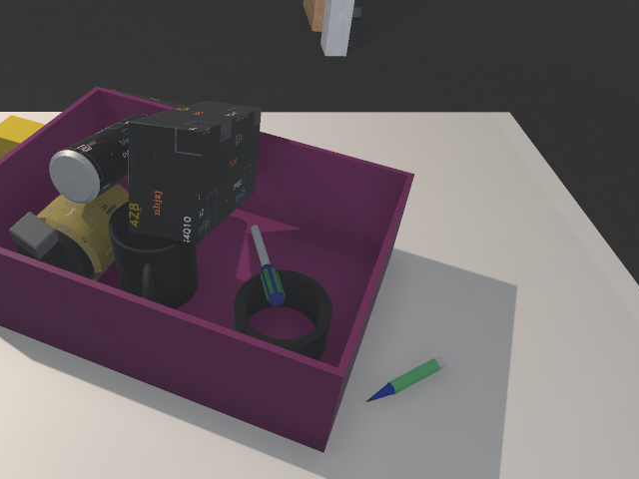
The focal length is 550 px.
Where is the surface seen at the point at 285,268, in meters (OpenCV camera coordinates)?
(-0.039, 0.033, 0.618)

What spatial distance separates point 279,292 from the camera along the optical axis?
50.1 cm

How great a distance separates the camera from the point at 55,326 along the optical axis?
0.487 metres

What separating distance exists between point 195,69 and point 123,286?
222.1cm

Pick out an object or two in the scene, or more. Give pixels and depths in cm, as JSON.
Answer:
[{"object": "marker", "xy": [410, 377], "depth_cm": 52.4}, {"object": "block", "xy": [34, 235], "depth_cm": 47.2}, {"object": "box", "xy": [191, 168], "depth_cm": 42.6}]

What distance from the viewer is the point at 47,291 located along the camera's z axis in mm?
451

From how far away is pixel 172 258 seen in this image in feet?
1.676

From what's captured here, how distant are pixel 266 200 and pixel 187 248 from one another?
0.520ft

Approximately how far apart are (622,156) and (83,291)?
97.92 inches

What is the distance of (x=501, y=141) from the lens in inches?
34.02

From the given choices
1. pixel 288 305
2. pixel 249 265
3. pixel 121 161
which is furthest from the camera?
pixel 249 265

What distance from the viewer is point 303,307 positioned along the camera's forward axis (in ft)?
1.869

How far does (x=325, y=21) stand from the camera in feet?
8.982

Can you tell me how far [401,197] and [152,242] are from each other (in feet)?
0.884

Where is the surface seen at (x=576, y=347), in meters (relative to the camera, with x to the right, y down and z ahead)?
(0.267, 0.113, 0.589)

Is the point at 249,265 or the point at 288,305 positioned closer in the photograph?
the point at 288,305

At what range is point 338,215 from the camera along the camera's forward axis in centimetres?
63.5

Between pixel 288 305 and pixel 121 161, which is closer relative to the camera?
pixel 121 161
